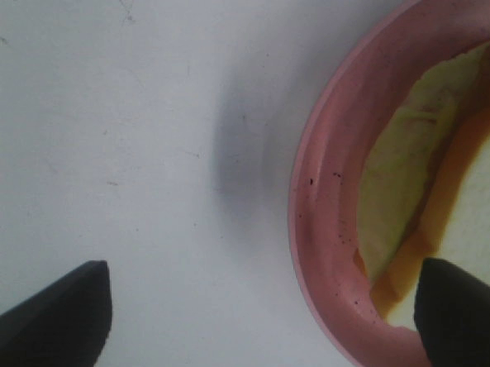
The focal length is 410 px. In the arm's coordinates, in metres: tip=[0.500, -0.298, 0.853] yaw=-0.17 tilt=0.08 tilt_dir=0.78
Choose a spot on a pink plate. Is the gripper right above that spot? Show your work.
Pink plate: at (326, 207)
Spot straight below the gripper: (252, 186)
Gap right in the image ~ 0.038 m
Gap up in the image ~ -0.008 m
Image right, in the arm's axes = (cos(yaw), sin(yaw)) = (cos(-0.17), sin(-0.17)) = (0.986, -0.169)
Image up, in the arm's axes = (-sin(yaw), cos(yaw)) = (0.169, 0.986)
Move = gap right * image right + gap up * image up = 0.038 * (0.986, -0.169) + (-0.008) * (0.169, 0.986) = (0.036, -0.014) m
Goal = tip + move = (0.500, -0.298) + (0.036, -0.014) = (0.536, -0.312) m
Length of the move = sqrt(0.036**2 + (-0.014)**2) = 0.039 m
Lined up (within 0.02 m)? 0.039 >= 0.02, so no
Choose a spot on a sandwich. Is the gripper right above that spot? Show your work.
Sandwich: at (487, 189)
Spot straight below the gripper: (252, 186)
Gap right in the image ~ 0.093 m
Gap up in the image ~ 0.014 m
Image right, in the arm's axes = (cos(yaw), sin(yaw)) = (cos(-0.17), sin(-0.17)) = (0.986, -0.169)
Image up, in the arm's axes = (-sin(yaw), cos(yaw)) = (0.169, 0.986)
Move = gap right * image right + gap up * image up = 0.093 * (0.986, -0.169) + 0.014 * (0.169, 0.986) = (0.094, -0.002) m
Goal = tip + move = (0.500, -0.298) + (0.094, -0.002) = (0.594, -0.300) m
Length of the move = sqrt(0.094**2 + (-0.002)**2) = 0.094 m
Lined up (within 0.02 m)? 0.094 >= 0.02, so no
